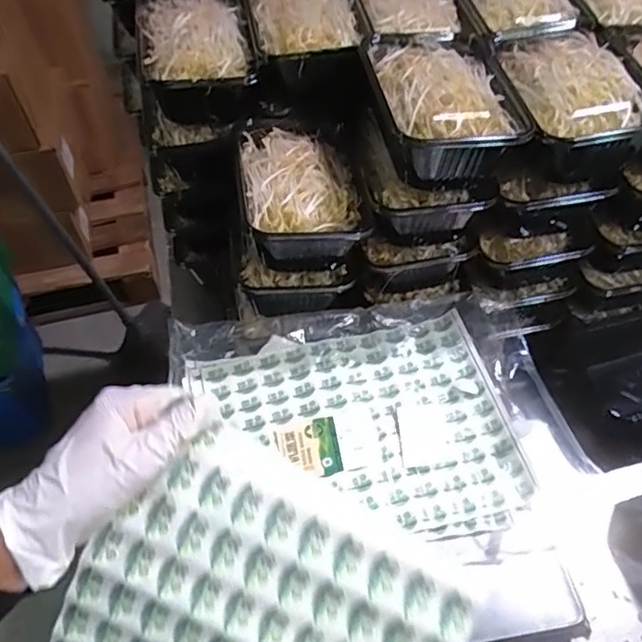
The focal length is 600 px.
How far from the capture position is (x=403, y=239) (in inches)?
22.98

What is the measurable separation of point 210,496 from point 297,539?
0.06 metres

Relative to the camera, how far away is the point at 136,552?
1.115 ft

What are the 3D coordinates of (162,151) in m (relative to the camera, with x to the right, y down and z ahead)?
(-0.172, -0.184, 0.648)

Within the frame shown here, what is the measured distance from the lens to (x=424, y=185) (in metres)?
0.54

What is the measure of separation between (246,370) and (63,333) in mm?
1453

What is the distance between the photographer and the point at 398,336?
0.62m

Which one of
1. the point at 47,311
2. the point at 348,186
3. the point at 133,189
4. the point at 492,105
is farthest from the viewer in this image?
the point at 133,189

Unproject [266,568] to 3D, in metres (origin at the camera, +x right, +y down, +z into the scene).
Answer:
(-0.030, 0.137, 0.332)

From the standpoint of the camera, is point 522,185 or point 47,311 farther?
point 47,311

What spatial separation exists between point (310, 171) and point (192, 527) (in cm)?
36.2

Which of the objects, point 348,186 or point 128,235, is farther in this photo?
point 128,235

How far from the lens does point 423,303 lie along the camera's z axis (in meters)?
0.64

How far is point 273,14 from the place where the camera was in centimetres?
64.7

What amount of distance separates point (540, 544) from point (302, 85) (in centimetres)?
49.8

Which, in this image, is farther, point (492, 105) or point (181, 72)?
point (181, 72)

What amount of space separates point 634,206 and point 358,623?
49.5cm

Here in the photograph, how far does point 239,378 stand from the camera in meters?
0.60

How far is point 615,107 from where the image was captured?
517mm

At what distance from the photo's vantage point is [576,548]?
0.59 meters

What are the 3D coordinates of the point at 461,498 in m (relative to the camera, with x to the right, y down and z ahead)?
(0.122, 0.153, 0.516)

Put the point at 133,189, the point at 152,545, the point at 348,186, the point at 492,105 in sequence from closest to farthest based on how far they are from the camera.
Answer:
the point at 152,545, the point at 492,105, the point at 348,186, the point at 133,189

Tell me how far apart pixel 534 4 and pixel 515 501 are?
527 millimetres
